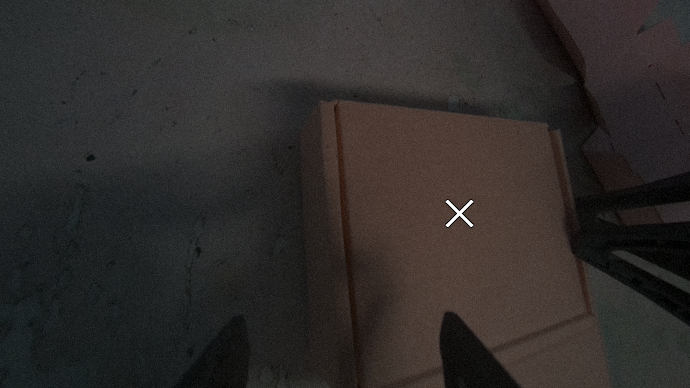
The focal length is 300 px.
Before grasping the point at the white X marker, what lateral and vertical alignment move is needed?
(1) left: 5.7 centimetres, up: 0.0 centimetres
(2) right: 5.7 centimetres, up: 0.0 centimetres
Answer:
(2)
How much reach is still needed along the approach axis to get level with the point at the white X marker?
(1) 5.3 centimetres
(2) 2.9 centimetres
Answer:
(1)
